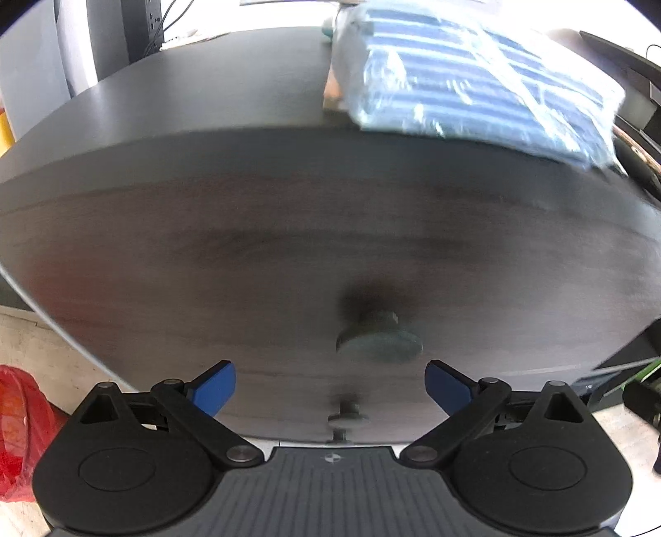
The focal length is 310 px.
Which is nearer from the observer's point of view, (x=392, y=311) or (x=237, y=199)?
(x=237, y=199)

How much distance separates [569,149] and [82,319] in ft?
1.00

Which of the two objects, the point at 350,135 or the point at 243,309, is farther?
the point at 243,309

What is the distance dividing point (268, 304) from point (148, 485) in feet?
0.40

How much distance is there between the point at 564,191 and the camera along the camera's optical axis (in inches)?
3.64

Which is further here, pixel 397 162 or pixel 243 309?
pixel 243 309

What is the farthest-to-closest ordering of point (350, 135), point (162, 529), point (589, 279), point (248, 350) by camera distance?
point (248, 350), point (589, 279), point (350, 135), point (162, 529)

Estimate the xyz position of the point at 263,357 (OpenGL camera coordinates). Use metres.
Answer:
(-0.050, -0.047, -0.212)

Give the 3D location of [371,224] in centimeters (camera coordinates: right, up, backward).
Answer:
(1.5, 2.5, -11.5)

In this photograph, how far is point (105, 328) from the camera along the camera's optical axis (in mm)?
194

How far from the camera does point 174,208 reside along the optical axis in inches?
4.29

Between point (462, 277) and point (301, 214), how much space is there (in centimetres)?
8.2

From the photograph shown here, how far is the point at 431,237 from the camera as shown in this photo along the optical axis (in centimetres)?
11.9

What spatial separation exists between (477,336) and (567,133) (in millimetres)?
147

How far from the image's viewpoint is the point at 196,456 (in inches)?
2.20

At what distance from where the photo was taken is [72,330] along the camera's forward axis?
0.20m

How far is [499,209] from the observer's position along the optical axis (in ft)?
0.34

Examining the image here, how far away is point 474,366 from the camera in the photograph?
221 mm

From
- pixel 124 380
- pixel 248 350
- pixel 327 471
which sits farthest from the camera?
pixel 124 380

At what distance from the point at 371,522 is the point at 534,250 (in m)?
0.13

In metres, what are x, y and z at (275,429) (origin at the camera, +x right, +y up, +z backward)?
(-0.080, -0.191, -0.390)

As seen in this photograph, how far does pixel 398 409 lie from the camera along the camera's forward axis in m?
0.30

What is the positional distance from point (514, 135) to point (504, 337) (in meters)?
0.16
